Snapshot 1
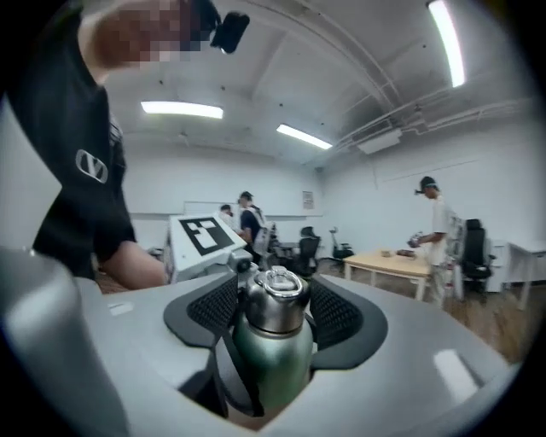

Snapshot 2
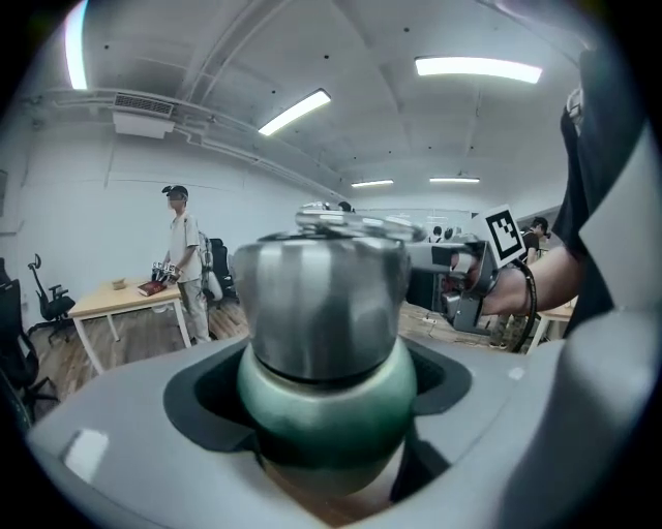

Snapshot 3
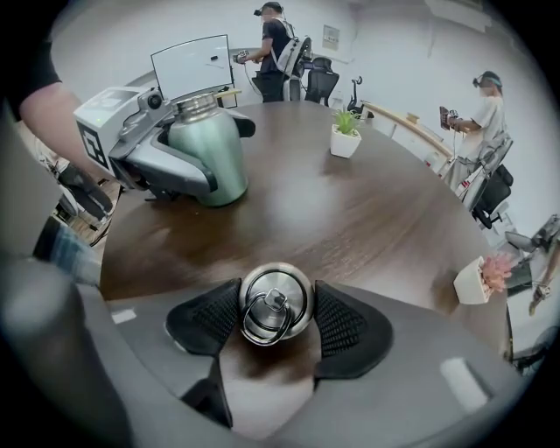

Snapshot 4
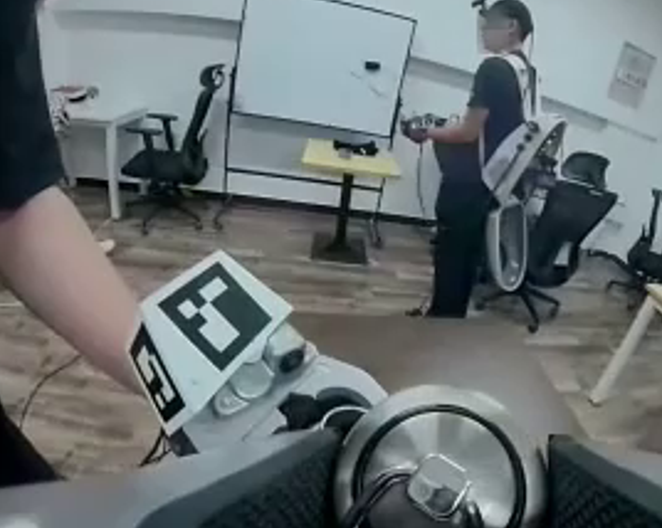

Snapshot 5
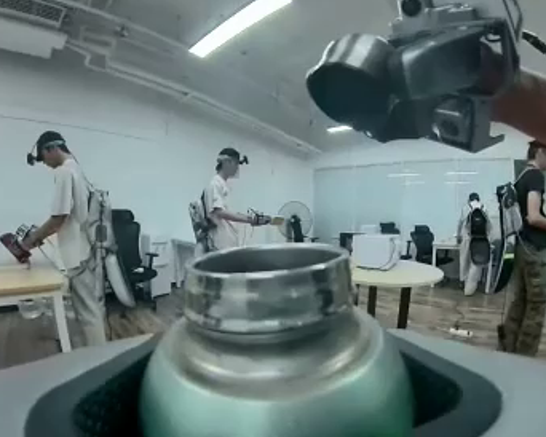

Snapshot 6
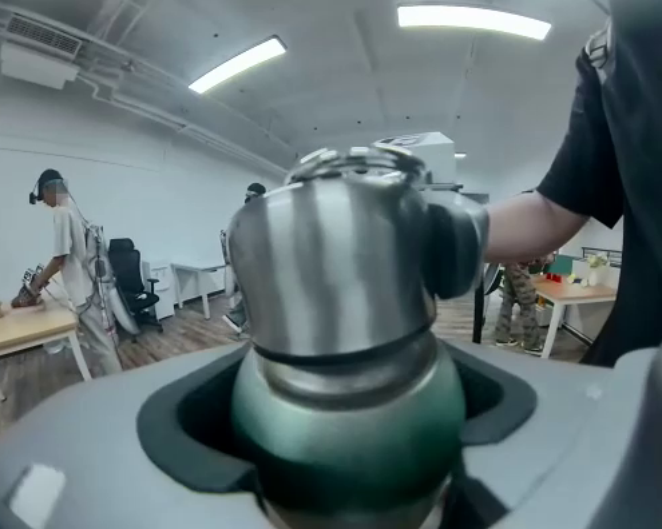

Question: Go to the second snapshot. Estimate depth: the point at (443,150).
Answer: Measured from the camera, the point at (443,150) is 3.05 m away.

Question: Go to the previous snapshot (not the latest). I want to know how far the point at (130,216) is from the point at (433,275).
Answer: Straight-line distance, the point at (130,216) to the point at (433,275): 3.31 m.

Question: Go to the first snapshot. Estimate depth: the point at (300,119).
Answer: From the look of it, the point at (300,119) is 2.41 m from the camera.

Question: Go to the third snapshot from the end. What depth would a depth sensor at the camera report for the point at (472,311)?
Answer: The point at (472,311) appears at a camera distance of 2.35 m.

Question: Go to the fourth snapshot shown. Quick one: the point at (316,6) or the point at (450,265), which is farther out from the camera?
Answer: For the point at (450,265) versus the point at (316,6), the deeper object is the point at (316,6).

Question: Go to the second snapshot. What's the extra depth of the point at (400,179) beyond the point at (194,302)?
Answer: Taking the point at (194,302) as the reference, the point at (400,179) is farther away by 3.46 m.

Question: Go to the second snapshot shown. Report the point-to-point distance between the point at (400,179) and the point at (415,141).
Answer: The Euclidean distance from the point at (400,179) to the point at (415,141) measures 1.84 m.

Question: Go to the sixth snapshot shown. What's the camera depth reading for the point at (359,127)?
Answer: The point at (359,127) sits 4.15 m from the camera.

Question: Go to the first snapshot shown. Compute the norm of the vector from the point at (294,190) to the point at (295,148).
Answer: Between the point at (294,190) and the point at (295,148), the distance is 1.25 m.

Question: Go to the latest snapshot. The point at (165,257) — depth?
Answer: Relative to the camera, the point at (165,257) sits at a depth of 2.75 m.

